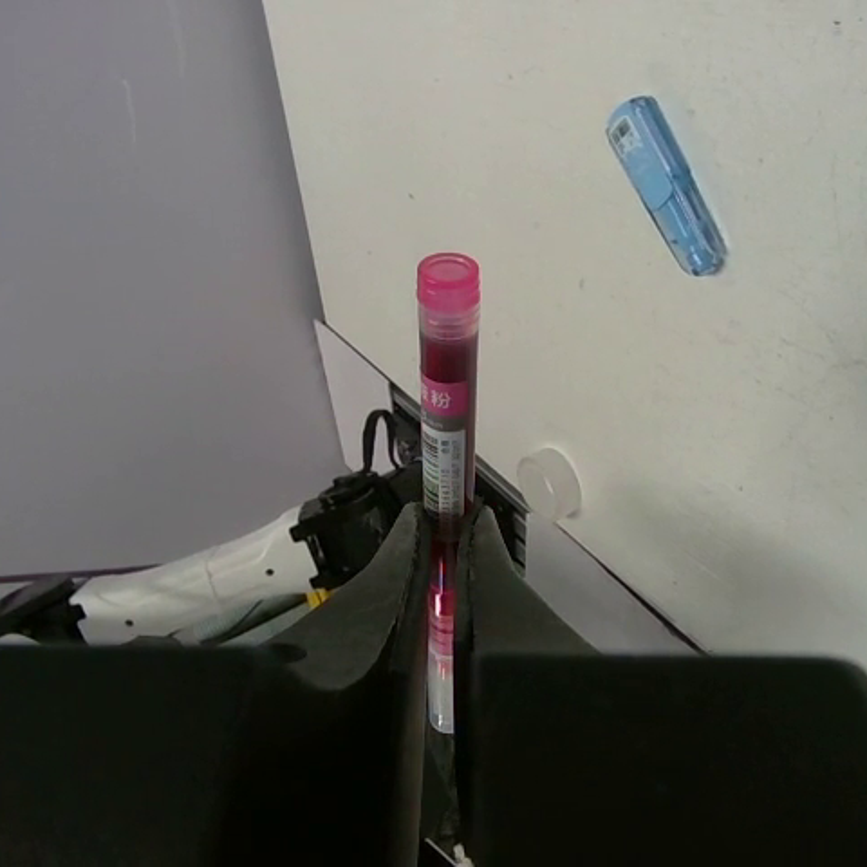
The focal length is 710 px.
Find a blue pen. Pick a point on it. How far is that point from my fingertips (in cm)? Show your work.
Where the fingertips would meet: pixel (452, 522), depth ≈ 14.9 cm
Blue pen: pixel (640, 136), depth ≈ 31.4 cm
Forward = object depth − fingertip depth = 31.4 − 14.9 = 16.5 cm
Right of the fingertips ≈ 7.7 cm
Down from the fingertips ≈ -15.4 cm
Distance = √(forward² + right² + down²) = √(16.5² + 7.7² + (-15.4)²) = 23.8 cm
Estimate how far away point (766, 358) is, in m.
0.317
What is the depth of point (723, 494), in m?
0.374
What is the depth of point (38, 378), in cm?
72.1
